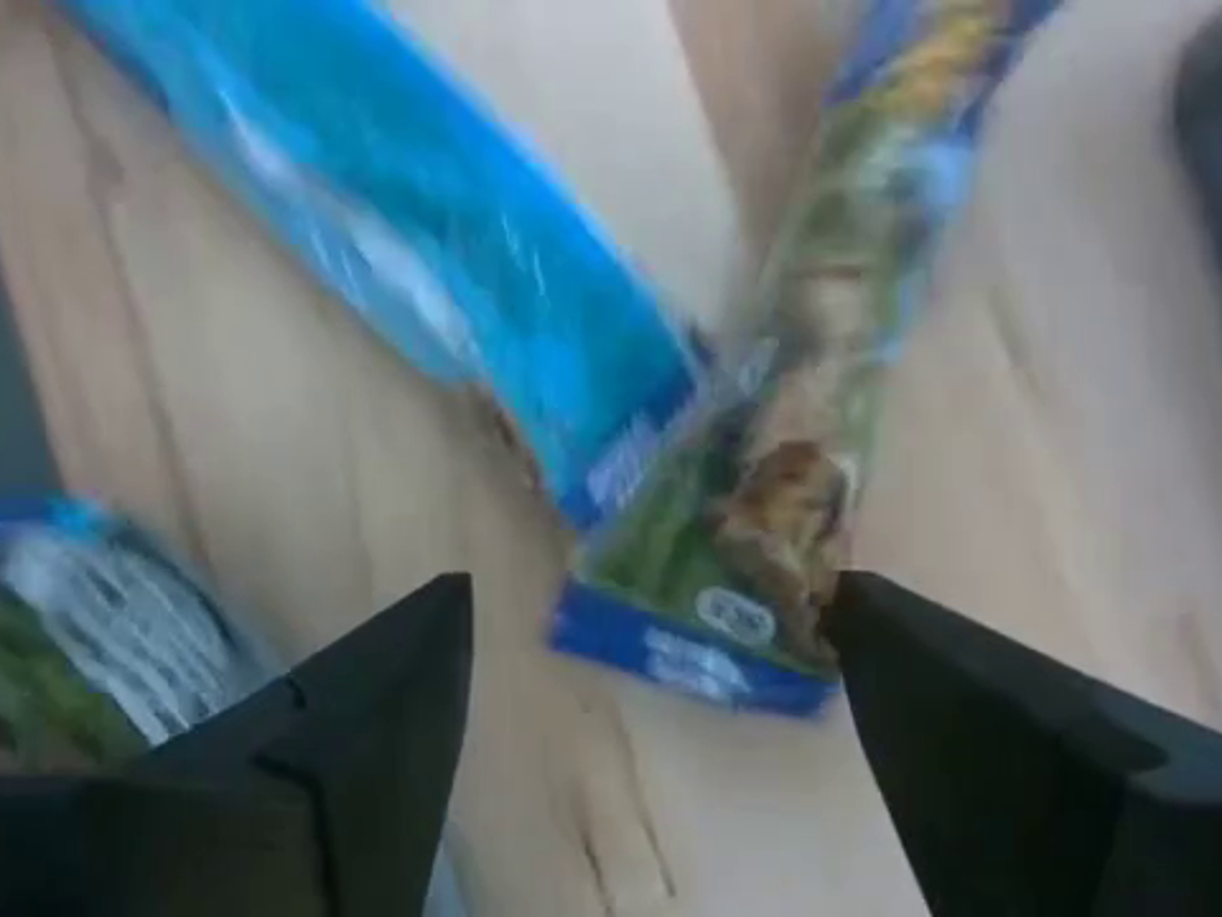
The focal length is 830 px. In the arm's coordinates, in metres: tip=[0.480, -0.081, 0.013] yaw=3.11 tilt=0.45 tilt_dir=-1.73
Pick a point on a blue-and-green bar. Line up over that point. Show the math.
Blue-and-green bar: pixel (765, 497)
Spot straight below the gripper: (659, 605)
Offset right in the image ≈ 0.014 m
Offset up in the image ≈ 0.013 m
Image right, in the arm's axes = (cos(yaw), sin(yaw)) = (cos(3.11), sin(3.11)) = (-1.000, 0.032)
Image up, in the arm's axes = (-sin(yaw), cos(yaw)) = (-0.032, -1.000)
Move = offset right · image right + offset up · image up = 0.014 · (-1.000, 0.032) + 0.013 · (-0.032, -1.000) = (-0.014, -0.013) m
Target = tip + move = (0.480, -0.081) + (-0.014, -0.013) = (0.466, -0.094) m
Length of the move = √((-0.014)² + (-0.013)²) = 0.019 m
Lined up before the move (within 0.02 m)? 0.019 < 0.02, so yes
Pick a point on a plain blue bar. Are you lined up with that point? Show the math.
Plain blue bar: pixel (398, 217)
Spot straight below the gripper: (659, 605)
Offset right in the image ≈ -0.035 m
Offset up in the image ≈ 0.052 m
Image right, in the arm's axes = (cos(yaw), sin(yaw)) = (cos(3.11), sin(3.11)) = (-1.000, 0.032)
Image up, in the arm's axes = (-sin(yaw), cos(yaw)) = (-0.032, -1.000)
Move = offset right · image right + offset up · image up = -0.035 · (-1.000, 0.032) + 0.052 · (-0.032, -1.000) = (0.033, -0.053) m
Target = tip + move = (0.480, -0.081) + (0.033, -0.053) = (0.513, -0.134) m
Length of the move = √(0.033² + (-0.053)²) = 0.062 m
Lined up (within 0.02 m)? 0.062 ≥ 0.02, so no
